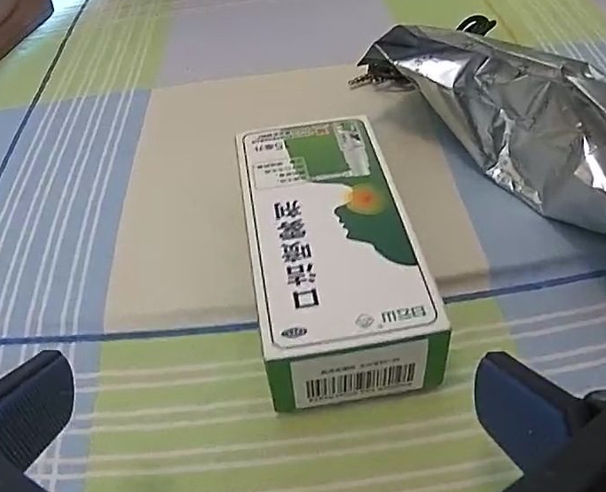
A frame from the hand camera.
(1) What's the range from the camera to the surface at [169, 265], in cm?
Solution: I'd say 25.9 cm.
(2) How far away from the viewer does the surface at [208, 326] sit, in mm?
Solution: About 237 mm from the camera.
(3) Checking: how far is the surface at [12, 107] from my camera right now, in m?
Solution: The depth is 0.357 m.
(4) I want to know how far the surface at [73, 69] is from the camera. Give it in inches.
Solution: 15.1 in or so.
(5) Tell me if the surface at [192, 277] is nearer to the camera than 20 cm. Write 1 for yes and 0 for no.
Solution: 0
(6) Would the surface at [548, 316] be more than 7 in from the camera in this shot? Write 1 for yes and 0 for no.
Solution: 1
